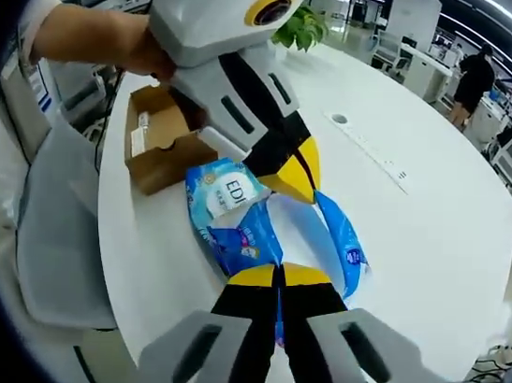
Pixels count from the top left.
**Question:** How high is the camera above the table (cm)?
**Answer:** 27.3

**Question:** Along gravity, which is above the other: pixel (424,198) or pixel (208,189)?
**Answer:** pixel (208,189)

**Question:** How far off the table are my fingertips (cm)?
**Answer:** 13.9

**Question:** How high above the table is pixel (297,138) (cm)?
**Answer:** 18.3

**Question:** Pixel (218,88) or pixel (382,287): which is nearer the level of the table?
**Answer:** pixel (382,287)

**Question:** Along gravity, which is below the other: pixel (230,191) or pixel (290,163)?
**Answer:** pixel (230,191)

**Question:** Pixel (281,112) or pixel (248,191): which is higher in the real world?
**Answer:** pixel (281,112)

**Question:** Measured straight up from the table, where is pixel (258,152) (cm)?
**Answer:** 18.8

